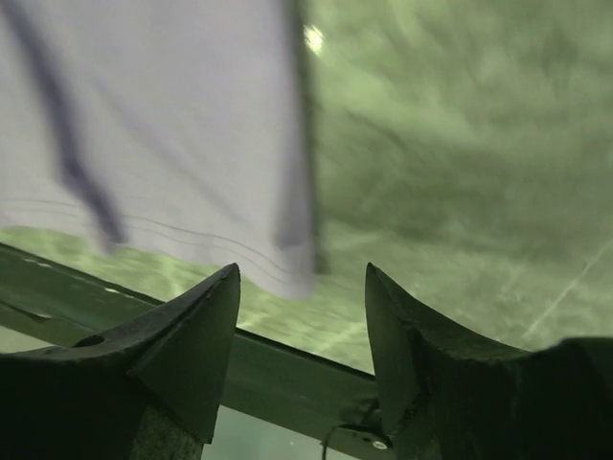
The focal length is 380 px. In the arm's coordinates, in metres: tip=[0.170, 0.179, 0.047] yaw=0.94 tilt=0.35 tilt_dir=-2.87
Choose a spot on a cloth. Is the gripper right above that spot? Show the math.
Cloth: pixel (151, 138)
Spot straight below the gripper: (323, 224)
Error right in the image: about -0.080 m
Error up in the image: about 0.035 m
Image right, in the arm's axes = (cos(yaw), sin(yaw)) = (cos(0.94), sin(0.94)) = (0.590, 0.808)
Image up, in the arm's axes = (-sin(yaw), cos(yaw)) = (-0.808, 0.590)
Move = error right * image right + error up * image up = -0.080 * (0.590, 0.808) + 0.035 * (-0.808, 0.590) = (-0.075, -0.044) m
Target = tip + move = (0.170, 0.179) + (-0.075, -0.044) = (0.095, 0.135) m
Length of the move = sqrt((-0.075)^2 + (-0.044)^2) = 0.087 m
Lined up (within 0.02 m)? 0.087 >= 0.02, so no
